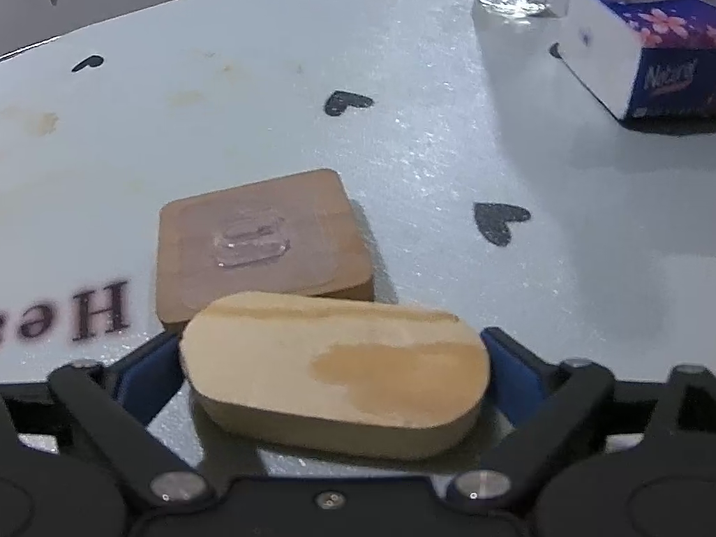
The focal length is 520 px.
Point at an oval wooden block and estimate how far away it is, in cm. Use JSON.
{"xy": [352, 377], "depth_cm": 12.9}
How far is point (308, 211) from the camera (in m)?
0.193
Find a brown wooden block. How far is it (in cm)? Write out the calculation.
Position in the image: (282, 235)
Edges: (157, 263), (359, 232)
Apparent size = sqrt((359 - 157)^2 + (263 - 232)^2) = 204 px
Real size: about 7.3 cm
Depth = focal length * real size / apparent size = 520 * 7.3 / 204 = 18.6 cm
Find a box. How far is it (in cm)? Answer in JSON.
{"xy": [682, 56], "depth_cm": 21.2}
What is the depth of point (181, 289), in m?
0.168
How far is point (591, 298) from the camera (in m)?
0.169
